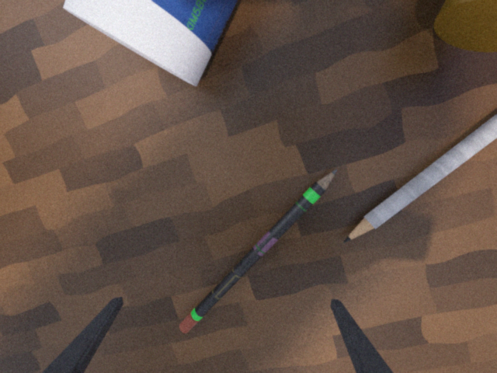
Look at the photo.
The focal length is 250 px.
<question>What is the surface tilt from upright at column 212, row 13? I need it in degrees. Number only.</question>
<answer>16</answer>
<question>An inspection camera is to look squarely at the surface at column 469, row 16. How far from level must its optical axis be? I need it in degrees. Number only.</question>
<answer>0</answer>
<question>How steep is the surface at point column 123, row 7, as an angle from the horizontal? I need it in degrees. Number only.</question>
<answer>15</answer>
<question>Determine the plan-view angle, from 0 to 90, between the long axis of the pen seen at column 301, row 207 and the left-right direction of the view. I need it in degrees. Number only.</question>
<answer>49</answer>
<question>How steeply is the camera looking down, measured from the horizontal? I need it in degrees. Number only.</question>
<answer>78</answer>
